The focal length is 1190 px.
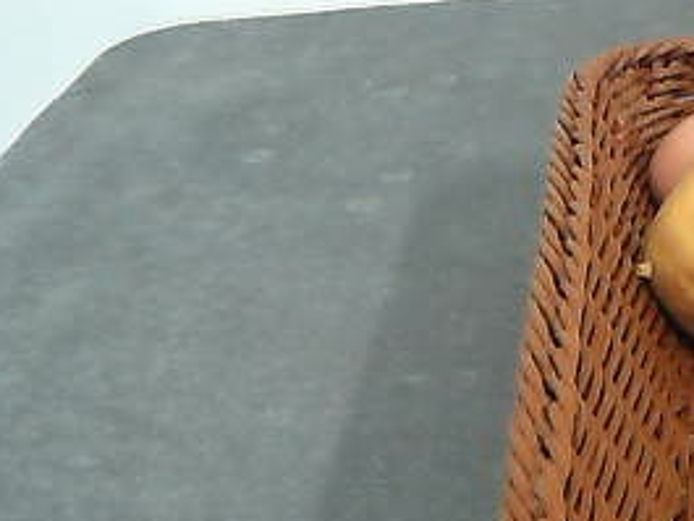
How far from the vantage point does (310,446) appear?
1.140 ft

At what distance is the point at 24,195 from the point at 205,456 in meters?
0.249

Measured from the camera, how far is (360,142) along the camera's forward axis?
555 mm

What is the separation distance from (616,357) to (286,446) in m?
0.107

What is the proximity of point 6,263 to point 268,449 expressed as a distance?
189 mm

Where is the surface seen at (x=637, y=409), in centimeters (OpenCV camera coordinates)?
(7.2, 3.7, 29.1)

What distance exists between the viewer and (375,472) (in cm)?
33.3

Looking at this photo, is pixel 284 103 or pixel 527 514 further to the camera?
pixel 284 103

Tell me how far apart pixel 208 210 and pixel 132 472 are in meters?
0.180

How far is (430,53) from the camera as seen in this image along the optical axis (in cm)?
66.3

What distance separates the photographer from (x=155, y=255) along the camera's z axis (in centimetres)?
47.7

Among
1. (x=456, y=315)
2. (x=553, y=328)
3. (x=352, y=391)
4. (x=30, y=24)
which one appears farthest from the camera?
(x=30, y=24)

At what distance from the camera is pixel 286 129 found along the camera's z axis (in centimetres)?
59.1

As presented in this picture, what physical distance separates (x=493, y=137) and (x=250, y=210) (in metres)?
0.117

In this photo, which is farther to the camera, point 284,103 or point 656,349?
point 284,103

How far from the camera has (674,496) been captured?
0.285 meters

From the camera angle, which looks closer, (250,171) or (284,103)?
(250,171)

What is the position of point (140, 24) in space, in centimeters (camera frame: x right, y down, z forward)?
(-12.8, -14.5, 76.6)

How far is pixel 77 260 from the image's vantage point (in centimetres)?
48.2

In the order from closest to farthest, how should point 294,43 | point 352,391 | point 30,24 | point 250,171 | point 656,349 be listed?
point 656,349
point 352,391
point 250,171
point 294,43
point 30,24

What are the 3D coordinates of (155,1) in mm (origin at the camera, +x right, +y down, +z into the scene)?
(-117, -158, 758)

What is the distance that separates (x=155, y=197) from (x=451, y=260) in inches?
6.08

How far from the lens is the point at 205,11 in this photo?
2.474 ft
